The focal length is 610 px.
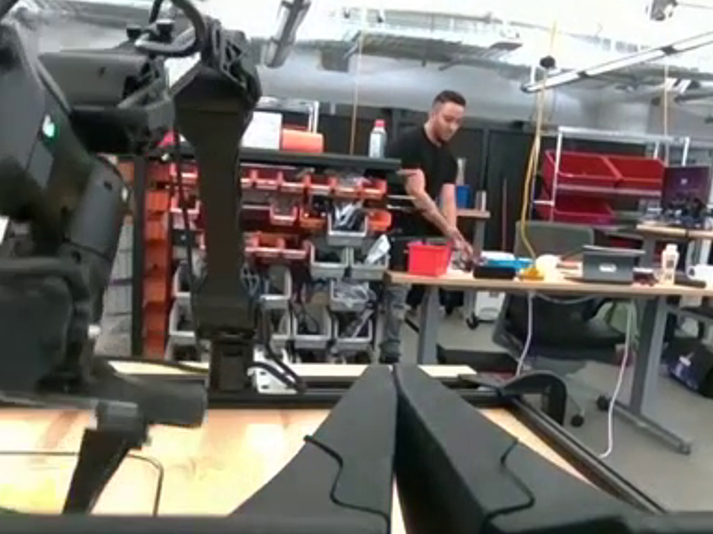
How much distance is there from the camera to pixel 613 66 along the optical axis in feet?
17.083

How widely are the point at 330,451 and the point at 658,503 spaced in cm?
60.1

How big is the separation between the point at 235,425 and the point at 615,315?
3335mm

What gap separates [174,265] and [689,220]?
10.946 ft

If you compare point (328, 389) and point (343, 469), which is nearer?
point (343, 469)

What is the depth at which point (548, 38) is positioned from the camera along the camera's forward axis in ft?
17.281

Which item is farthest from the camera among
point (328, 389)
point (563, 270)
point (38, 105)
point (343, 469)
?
point (563, 270)

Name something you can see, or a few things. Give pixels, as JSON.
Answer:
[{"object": "person", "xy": [436, 200]}]

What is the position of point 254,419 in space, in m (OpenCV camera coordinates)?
(-0.123, 0.183, 0.711)

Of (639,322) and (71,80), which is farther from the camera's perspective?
(639,322)

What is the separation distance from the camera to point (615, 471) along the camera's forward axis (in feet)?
2.043

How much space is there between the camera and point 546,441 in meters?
0.716

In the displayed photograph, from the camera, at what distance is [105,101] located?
324mm

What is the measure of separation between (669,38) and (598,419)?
3.469 metres

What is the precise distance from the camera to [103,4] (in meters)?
4.800

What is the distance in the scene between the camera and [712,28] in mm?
4990

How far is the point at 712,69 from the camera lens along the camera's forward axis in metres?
5.314

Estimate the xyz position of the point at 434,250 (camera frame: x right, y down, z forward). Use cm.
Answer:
(33.7, -7.1, 265.5)
